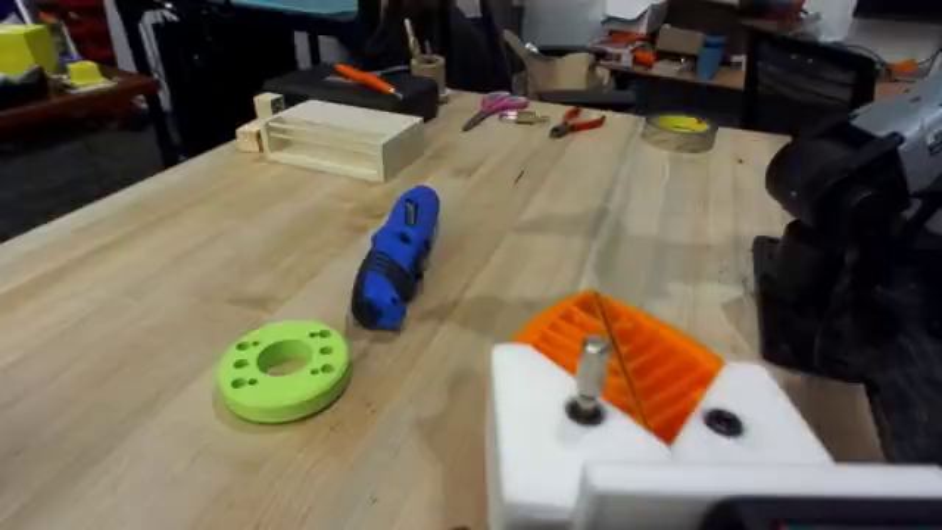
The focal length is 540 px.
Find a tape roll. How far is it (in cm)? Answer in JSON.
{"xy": [682, 133], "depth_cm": 77.4}
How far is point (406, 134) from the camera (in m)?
0.696
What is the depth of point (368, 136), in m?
0.673
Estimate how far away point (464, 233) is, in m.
0.569
